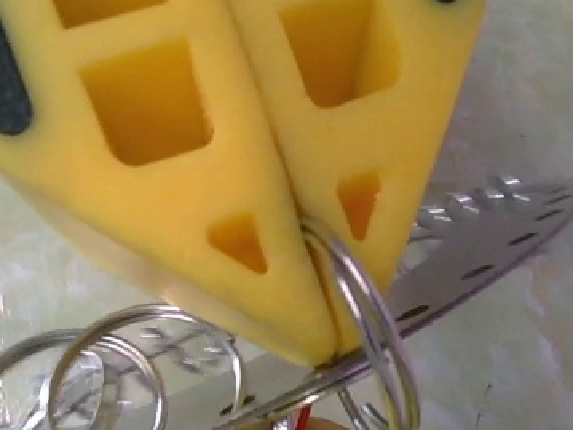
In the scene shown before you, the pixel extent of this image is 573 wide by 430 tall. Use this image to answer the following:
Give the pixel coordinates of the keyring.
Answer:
(484, 237)

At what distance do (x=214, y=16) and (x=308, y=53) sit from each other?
1.2cm

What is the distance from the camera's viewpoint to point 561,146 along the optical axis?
307 mm

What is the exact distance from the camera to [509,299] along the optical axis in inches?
10.58

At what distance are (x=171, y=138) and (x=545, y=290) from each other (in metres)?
0.244

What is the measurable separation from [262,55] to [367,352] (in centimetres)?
3.0

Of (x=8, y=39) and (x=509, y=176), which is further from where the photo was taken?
(x=509, y=176)

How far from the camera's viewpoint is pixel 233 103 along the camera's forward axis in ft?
0.184

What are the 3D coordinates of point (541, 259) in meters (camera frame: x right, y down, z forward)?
(0.113, 0.020, 0.278)

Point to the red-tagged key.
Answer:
(302, 426)

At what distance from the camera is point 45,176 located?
5.4cm

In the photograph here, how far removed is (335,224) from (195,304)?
0.017 m

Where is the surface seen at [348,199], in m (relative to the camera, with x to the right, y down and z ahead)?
(0.006, -0.002, 0.061)

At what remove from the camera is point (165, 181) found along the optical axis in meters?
0.055

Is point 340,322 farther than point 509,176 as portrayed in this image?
No

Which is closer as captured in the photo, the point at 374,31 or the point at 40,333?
the point at 374,31

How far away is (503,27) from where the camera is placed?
1.129 ft

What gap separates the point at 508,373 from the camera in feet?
0.832

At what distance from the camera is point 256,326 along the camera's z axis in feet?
0.199
